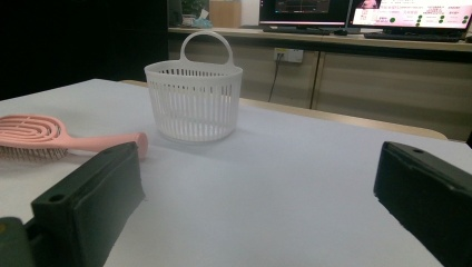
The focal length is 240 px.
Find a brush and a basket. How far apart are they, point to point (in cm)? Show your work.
Brush: pixel (50, 136), depth ≈ 28.9 cm
Basket: pixel (193, 100), depth ≈ 30.6 cm
Offset in the image plane ≈ 17.5 cm
Depth offset = 30.6 - 28.9 = 1.7 cm
Straight-line distance = √(offset in the image plane² + depth offset²) = √(17.5² + 1.7²) = 17.6 cm
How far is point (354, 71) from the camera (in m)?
1.354
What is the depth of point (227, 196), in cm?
24.1
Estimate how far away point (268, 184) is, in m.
0.259
